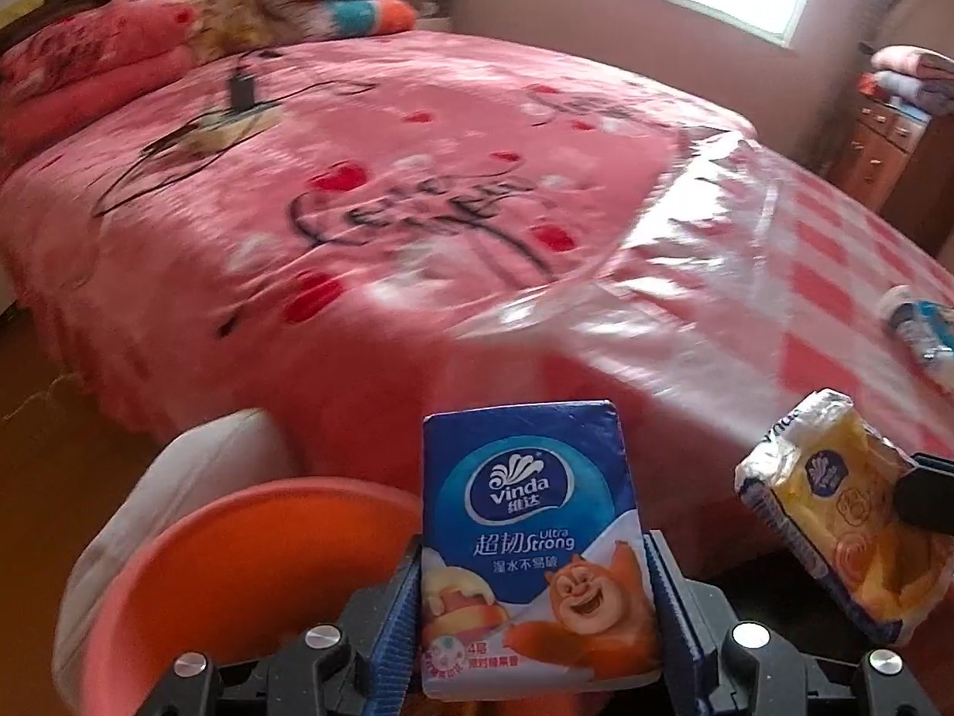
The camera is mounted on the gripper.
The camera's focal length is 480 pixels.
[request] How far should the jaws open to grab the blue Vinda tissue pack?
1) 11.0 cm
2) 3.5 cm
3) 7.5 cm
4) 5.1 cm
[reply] 4
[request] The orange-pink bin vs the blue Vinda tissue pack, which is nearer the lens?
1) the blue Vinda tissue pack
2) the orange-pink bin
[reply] 1
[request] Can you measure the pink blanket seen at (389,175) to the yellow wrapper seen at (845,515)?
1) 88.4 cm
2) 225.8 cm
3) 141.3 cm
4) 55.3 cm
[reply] 4
